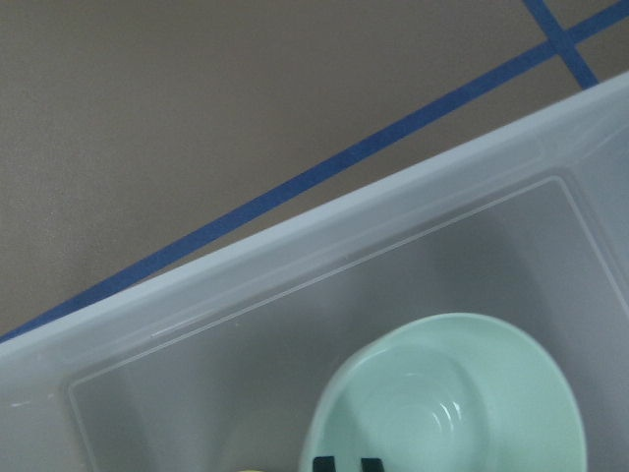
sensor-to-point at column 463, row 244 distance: 0.24 m
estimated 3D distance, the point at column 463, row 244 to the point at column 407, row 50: 0.11 m
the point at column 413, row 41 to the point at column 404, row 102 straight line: 0.04 m
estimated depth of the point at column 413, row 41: 0.26 m
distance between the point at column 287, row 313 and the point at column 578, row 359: 0.15 m
